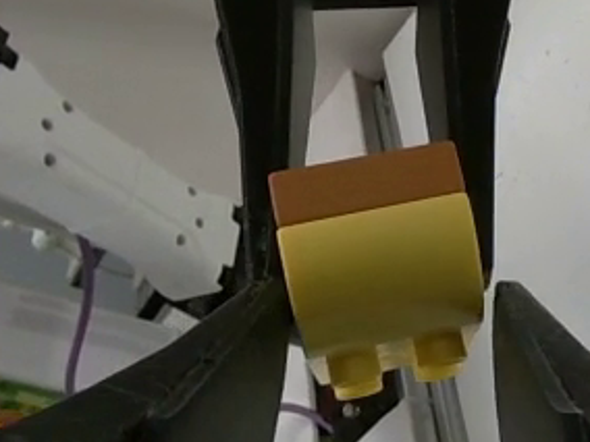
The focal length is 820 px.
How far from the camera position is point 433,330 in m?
0.136

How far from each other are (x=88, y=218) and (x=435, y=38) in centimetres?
37.9

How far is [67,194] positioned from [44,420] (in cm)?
40.1

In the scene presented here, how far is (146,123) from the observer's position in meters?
0.881

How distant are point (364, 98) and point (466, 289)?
676 millimetres

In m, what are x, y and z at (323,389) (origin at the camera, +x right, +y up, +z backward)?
(0.024, -0.136, -0.673)

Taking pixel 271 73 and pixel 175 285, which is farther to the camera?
pixel 175 285

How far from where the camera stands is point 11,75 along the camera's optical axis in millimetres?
444

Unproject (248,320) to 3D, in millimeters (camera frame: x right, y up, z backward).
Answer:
(-6, -14, -120)

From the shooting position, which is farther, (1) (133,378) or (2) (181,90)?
(2) (181,90)

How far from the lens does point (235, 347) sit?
0.110 m

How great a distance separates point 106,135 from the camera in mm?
489

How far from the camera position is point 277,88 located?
0.486ft

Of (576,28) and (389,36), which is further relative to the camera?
(389,36)

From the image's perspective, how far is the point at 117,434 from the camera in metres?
0.080

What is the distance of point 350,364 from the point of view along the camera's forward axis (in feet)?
0.463

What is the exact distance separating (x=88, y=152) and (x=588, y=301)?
0.958 ft

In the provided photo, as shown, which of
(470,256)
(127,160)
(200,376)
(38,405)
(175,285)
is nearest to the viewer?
(200,376)

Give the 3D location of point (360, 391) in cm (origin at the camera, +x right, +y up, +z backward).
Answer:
(1.2, -3.0, -14.7)

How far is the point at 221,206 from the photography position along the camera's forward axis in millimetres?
554

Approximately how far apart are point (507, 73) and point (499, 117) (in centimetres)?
3.3

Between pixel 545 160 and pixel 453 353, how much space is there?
0.403 meters

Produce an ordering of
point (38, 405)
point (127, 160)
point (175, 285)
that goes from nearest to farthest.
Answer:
1. point (127, 160)
2. point (175, 285)
3. point (38, 405)
